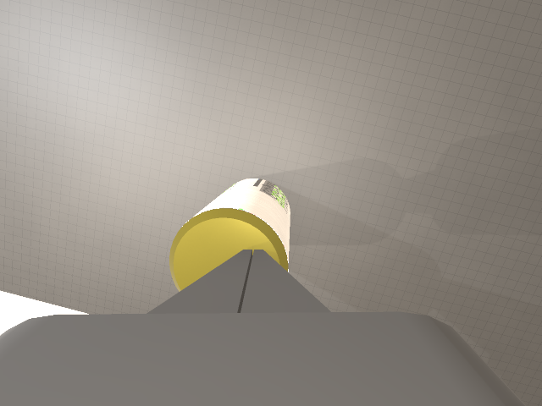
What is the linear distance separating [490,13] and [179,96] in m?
0.258

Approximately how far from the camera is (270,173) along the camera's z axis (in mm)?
263

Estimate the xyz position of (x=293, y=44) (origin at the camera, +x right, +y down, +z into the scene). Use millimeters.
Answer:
(19, -131, 238)

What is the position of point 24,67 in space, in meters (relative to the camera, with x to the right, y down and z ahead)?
(-0.220, -0.122, 0.258)

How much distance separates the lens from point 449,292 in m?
0.276

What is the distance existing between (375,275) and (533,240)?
14.1cm

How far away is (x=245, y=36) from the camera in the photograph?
0.786ft

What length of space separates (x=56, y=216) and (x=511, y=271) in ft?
1.445

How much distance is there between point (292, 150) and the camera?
0.257 metres

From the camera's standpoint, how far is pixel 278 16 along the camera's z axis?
234mm

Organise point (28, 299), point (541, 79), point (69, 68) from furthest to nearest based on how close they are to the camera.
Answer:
point (28, 299), point (69, 68), point (541, 79)

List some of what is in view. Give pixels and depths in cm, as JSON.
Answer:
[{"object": "can", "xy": [232, 230], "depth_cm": 14.9}]

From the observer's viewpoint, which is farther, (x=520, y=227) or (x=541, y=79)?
(x=520, y=227)

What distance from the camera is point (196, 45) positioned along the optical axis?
0.244 meters

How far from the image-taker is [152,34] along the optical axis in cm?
24.4

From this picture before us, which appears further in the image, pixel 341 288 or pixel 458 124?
pixel 341 288

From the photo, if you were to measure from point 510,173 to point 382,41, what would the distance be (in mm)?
157

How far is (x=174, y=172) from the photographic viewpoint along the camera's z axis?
270 millimetres
